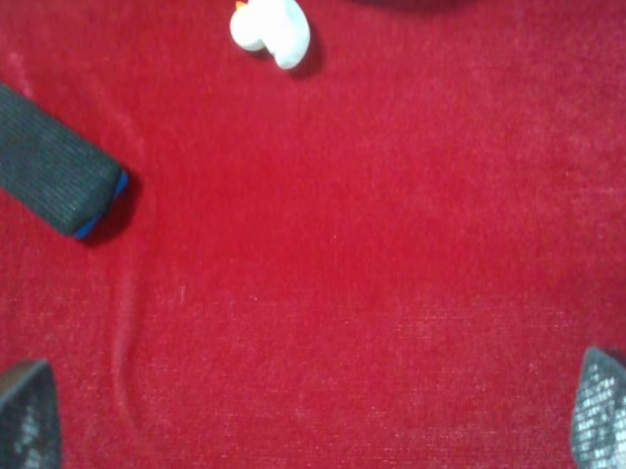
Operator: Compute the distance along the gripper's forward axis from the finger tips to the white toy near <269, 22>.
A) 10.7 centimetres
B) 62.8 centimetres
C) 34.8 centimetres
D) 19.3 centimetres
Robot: C
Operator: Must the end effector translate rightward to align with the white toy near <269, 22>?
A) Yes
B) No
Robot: B
